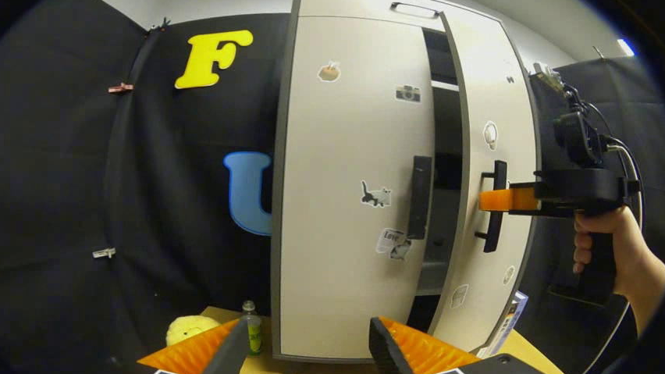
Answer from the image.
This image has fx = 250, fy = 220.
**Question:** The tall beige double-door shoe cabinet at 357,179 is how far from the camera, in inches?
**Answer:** 16.0

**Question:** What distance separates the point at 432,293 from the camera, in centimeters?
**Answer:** 42.5

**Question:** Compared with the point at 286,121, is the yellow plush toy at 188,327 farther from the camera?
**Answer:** Yes.

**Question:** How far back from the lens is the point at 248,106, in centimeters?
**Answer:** 78.0

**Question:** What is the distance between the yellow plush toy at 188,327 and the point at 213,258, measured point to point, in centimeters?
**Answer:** 32.3

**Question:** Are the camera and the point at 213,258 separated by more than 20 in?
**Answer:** Yes.

